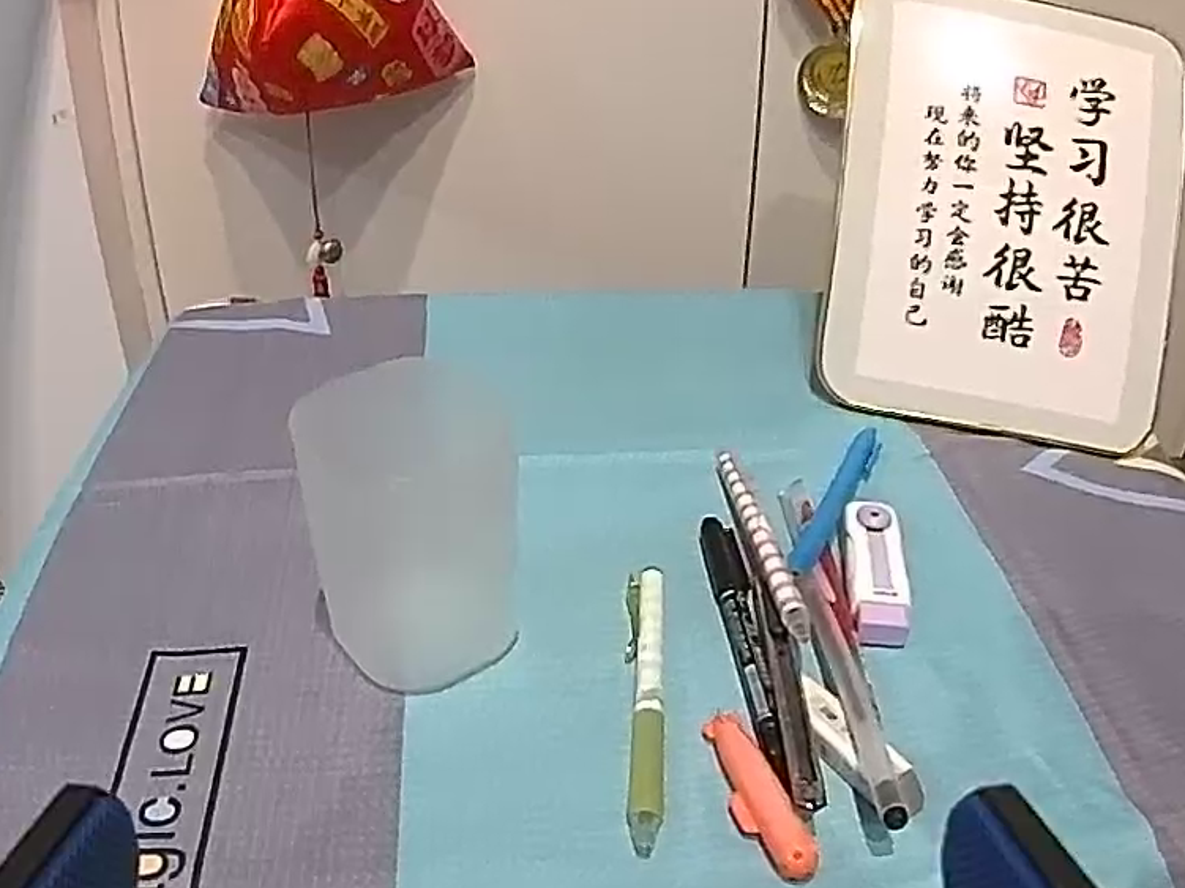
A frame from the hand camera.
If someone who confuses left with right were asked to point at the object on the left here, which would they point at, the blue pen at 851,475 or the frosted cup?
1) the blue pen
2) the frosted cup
1)

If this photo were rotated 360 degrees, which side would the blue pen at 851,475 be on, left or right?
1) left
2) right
2)

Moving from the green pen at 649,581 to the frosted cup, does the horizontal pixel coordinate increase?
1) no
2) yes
1)

